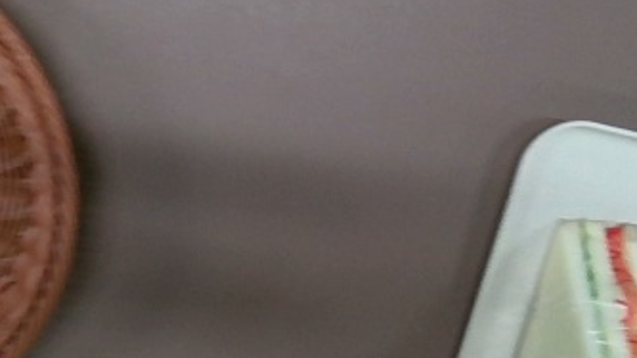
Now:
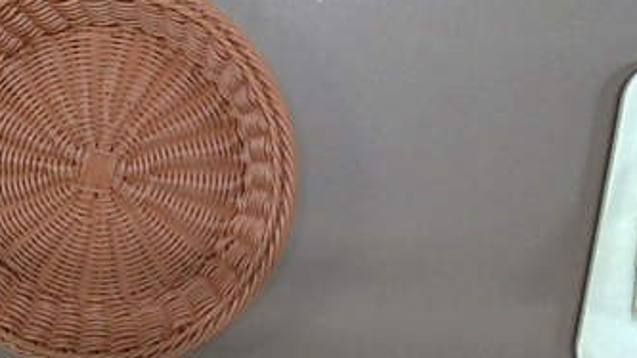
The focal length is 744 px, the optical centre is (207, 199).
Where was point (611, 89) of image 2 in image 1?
[509, 147]
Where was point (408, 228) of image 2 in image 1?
[237, 290]
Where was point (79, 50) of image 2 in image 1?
out of view
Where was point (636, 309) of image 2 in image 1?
out of view
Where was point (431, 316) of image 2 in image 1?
out of view
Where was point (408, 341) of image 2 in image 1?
out of view
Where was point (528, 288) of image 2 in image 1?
out of view
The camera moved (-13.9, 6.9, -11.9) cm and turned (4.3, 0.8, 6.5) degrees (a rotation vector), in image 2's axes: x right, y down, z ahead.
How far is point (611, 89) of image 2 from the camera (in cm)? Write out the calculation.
Match in image 1: (509, 147)
Lens distortion: small
Corrected for the turn = (509, 147) rotated by (-4.3, -0.8, -6.5) degrees = (491, 170)
Shift in x = 491 − 611 = -120 px
Pixels from centre = 491 − 207 = 284 px
Depth = (focal length × move right − pixels from centre × move ahead) / shift = (744 × (-13.9) − 284 × (-11.9)) / (-120) = (-10341.6 − (-3379.6)) / (-120) = -6962 / (-120) = 58.0 cm
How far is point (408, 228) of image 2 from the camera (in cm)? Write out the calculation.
Match in image 1: (237, 290)
Lens distortion: small
Corrected for the turn = (237, 290) rotated by (-4.3, -0.8, -6.5) degrees = (240, 344)
Shift in x = 240 − 408 = -168 px
Pixels from centre = 240 − 207 = 33 px
Depth = (focal length × move right − pixels from centre × move ahead) / shift = (744 × (-13.9) − 33 × (-11.9)) / (-168) = (-10341.6 − (-392.7)) / (-168) = -9948.9 / (-168) = 59.2 cm
